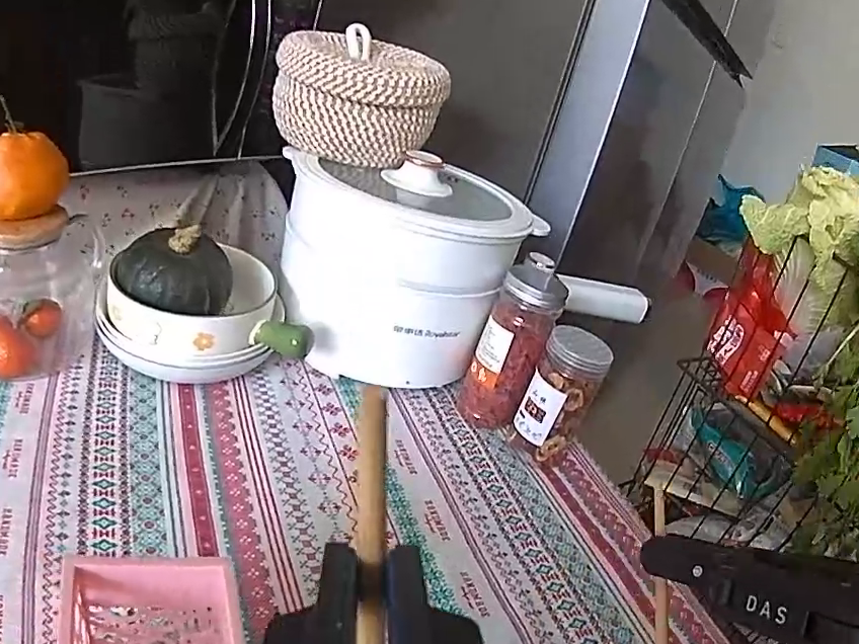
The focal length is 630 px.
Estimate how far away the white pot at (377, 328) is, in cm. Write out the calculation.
True size ~ 18.3 cm
Opposite edges: (281, 291), (479, 336)
Size in pixels = sqrt((479 - 281)**2 + (336 - 291)**2) = 203 px
Depth = focal length * true size / size in pixels = 630 * 18.3 / 203 = 56.8 cm
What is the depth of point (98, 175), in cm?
59.5
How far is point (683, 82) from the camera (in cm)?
74.7
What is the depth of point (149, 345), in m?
0.473
